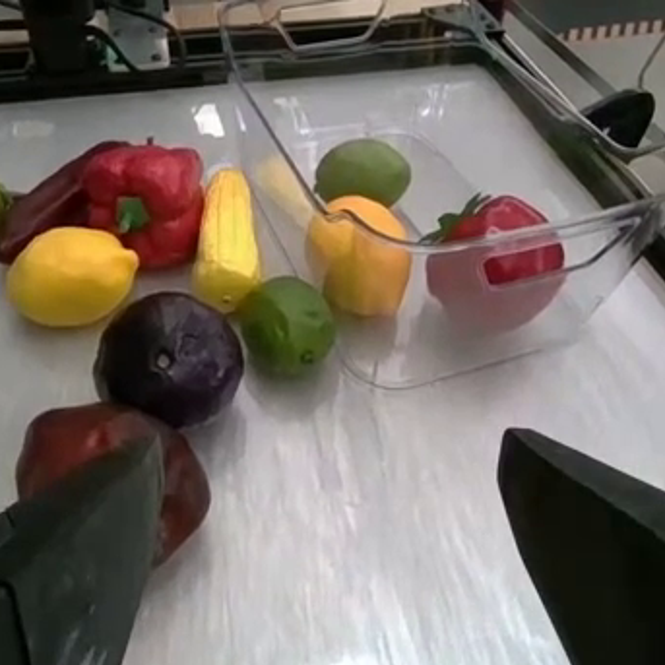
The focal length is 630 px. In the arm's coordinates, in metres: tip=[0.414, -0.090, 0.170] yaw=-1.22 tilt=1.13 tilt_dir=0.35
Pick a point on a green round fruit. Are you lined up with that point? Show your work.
Green round fruit: at (363, 173)
Spot straight below the gripper: below the picture
Error right in the picture: about 0.048 m
Error up in the picture: about 0.294 m
Picture right, in the arm's axes = (cos(yaw), sin(yaw)) = (cos(-1.22), sin(-1.22)) = (0.344, -0.939)
Picture up, in the arm's axes = (-sin(yaw), cos(yaw)) = (0.939, 0.344)
Move = error right * picture right + error up * picture up = 0.048 * (0.344, -0.939) + 0.294 * (0.939, 0.344) = (0.293, 0.056) m
New position = tip + move = (0.414, -0.090) + (0.293, 0.056) = (0.707, -0.034) m
Distance to move = sqrt(0.293^2 + 0.056^2) = 0.298 m
Lined up (within 0.02 m)? 0.298 >= 0.02, so no
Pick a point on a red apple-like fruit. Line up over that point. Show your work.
Red apple-like fruit: at (495, 253)
Spot straight below the gripper: below the picture
Error right in the picture: about 0.084 m
Error up in the picture: about 0.150 m
Picture right, in the arm's axes = (cos(yaw), sin(yaw)) = (cos(-1.22), sin(-1.22)) = (0.344, -0.939)
Picture up, in the arm's axes = (-sin(yaw), cos(yaw)) = (0.939, 0.344)
Move = error right * picture right + error up * picture up = 0.084 * (0.344, -0.939) + 0.150 * (0.939, 0.344) = (0.170, -0.027) m
New position = tip + move = (0.414, -0.090) + (0.170, -0.027) = (0.584, -0.117) m
Distance to move = sqrt(0.170^2 + (-0.027)^2) = 0.172 m
Already lined up (within 0.02 m)? 0.172 >= 0.02, so no
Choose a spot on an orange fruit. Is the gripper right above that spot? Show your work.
Orange fruit: at (357, 256)
Spot straight below the gripper: below the picture
Error right in the picture: about 0.033 m
Error up in the picture: about 0.186 m
Picture right, in the arm's axes = (cos(yaw), sin(yaw)) = (cos(-1.22), sin(-1.22)) = (0.344, -0.939)
Picture up, in the arm's axes = (-sin(yaw), cos(yaw)) = (0.939, 0.344)
Move = error right * picture right + error up * picture up = 0.033 * (0.344, -0.939) + 0.186 * (0.939, 0.344) = (0.186, 0.033) m
New position = tip + move = (0.414, -0.090) + (0.186, 0.033) = (0.600, -0.057) m
Distance to move = sqrt(0.186^2 + 0.033^2) = 0.189 m
Lined up (within 0.02 m)? 0.189 >= 0.02, so no
